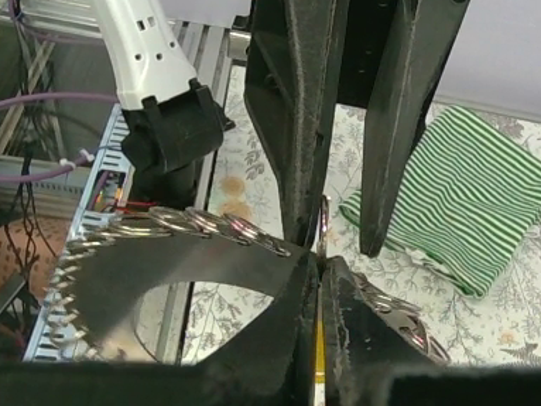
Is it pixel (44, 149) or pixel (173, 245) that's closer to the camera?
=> Pixel (173, 245).
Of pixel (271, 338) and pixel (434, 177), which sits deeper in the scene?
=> Pixel (434, 177).
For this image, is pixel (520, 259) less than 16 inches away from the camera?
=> No.
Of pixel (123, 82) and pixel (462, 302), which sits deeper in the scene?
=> Pixel (462, 302).
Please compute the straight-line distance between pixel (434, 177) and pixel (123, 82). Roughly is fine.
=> 16 inches.
